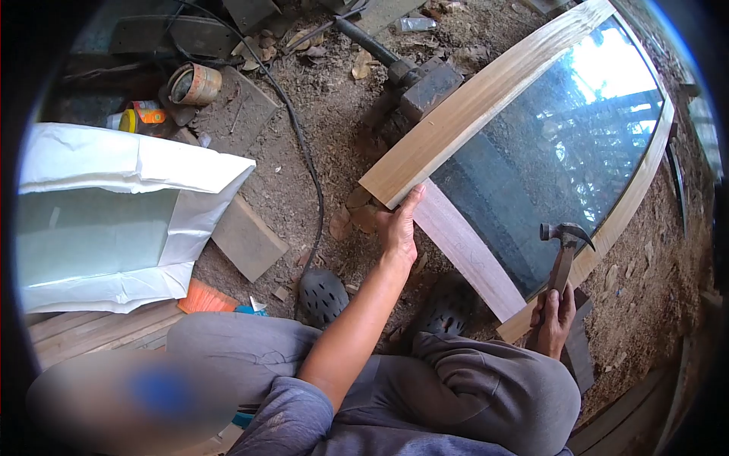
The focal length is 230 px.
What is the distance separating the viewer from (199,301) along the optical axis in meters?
0.583

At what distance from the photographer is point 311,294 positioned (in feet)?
1.746

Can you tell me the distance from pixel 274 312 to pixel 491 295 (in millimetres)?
585

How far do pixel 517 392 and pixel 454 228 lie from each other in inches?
11.43

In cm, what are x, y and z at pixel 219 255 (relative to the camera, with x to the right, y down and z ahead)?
(-45.8, 5.7, 58.5)

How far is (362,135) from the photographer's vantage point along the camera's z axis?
18.80 inches

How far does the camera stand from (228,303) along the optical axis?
60.4 centimetres

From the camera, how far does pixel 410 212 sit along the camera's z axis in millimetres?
371

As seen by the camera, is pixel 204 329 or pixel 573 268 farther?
pixel 573 268

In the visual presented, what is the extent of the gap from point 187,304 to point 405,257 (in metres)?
0.717

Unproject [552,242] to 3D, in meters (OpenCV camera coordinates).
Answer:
(0.375, 0.012, 0.385)

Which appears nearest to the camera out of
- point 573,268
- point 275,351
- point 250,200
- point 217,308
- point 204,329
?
point 204,329

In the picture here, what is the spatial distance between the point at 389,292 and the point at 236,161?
1.209ft

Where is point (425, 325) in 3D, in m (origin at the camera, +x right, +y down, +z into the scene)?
(0.120, 0.204, 0.500)

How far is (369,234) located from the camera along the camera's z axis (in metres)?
0.541

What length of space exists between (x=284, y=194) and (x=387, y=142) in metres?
0.266

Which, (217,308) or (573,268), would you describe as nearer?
(573,268)

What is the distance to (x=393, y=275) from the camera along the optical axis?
0.355m

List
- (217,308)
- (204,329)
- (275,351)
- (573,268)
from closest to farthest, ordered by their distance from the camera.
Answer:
(204,329)
(275,351)
(573,268)
(217,308)

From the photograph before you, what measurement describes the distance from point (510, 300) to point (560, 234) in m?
0.208

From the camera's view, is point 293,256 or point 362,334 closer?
point 362,334

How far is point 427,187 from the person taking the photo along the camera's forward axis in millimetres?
384

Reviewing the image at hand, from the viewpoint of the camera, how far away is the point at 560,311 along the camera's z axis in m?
0.271
